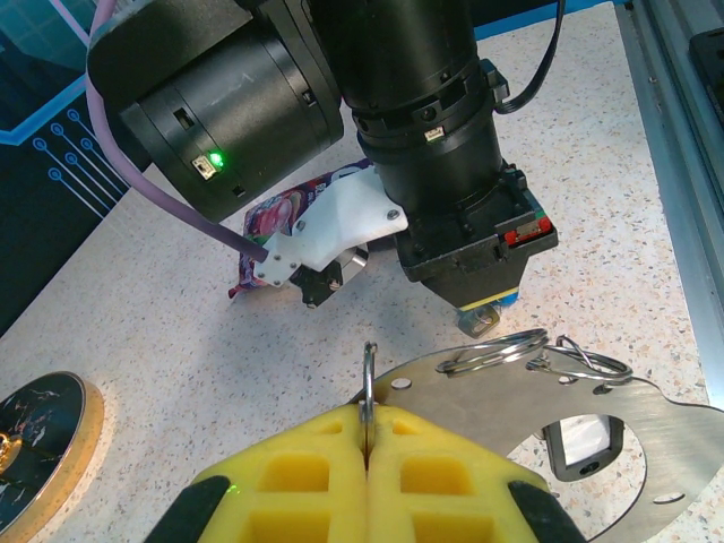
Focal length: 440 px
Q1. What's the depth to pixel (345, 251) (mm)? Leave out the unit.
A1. 223

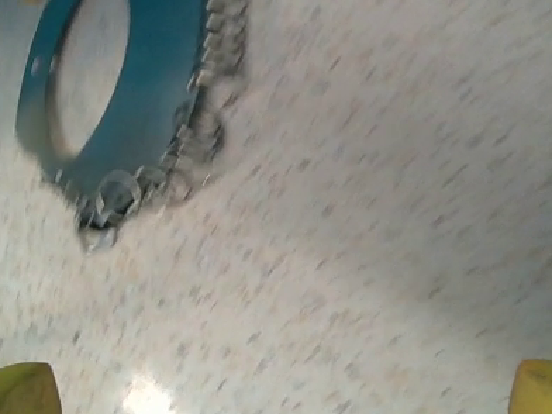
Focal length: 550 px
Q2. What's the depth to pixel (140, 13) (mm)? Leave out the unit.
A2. 292

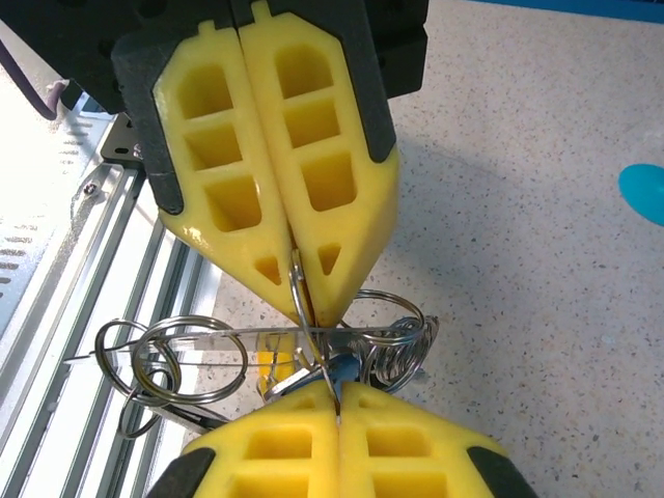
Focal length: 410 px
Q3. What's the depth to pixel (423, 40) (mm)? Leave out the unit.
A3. 124

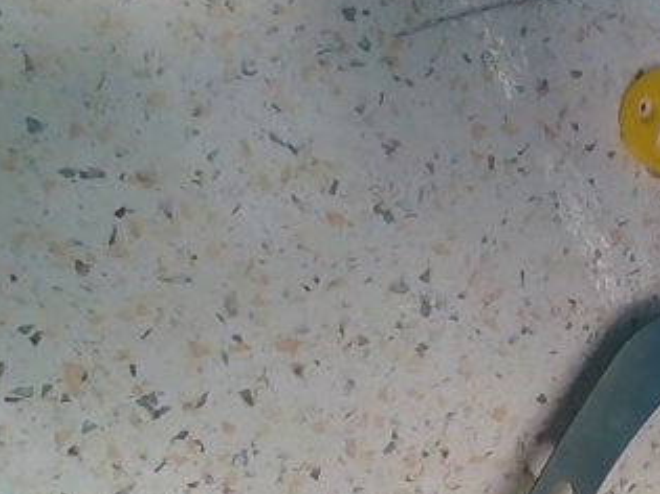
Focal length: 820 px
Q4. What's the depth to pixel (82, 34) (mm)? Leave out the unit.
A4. 139

